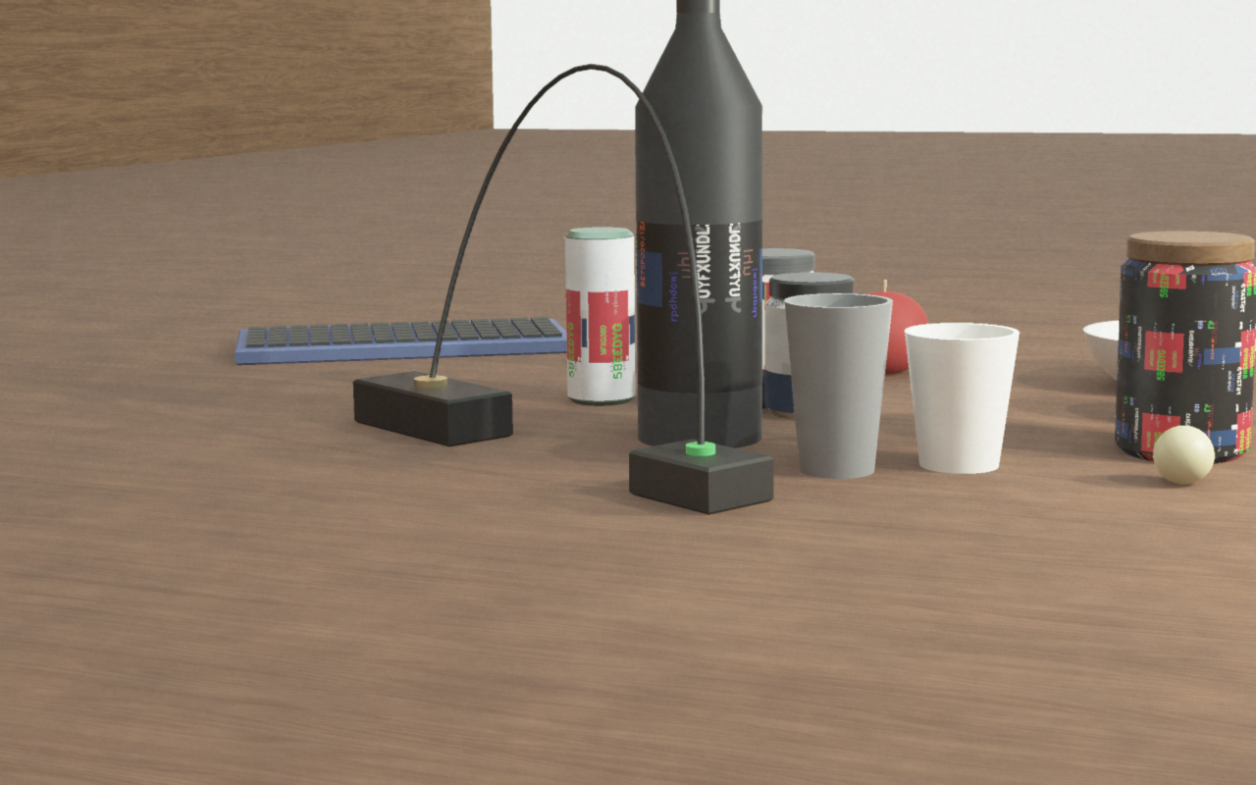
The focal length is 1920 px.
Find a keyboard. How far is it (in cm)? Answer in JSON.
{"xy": [398, 340], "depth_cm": 172.2}
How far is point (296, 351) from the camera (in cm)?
169.9
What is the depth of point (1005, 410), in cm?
124.5
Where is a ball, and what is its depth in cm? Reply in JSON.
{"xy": [1183, 454], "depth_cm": 118.5}
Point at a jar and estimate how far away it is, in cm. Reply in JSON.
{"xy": [1186, 340], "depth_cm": 124.2}
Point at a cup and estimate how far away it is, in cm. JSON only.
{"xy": [837, 380], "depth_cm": 121.3}
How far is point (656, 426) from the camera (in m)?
1.330
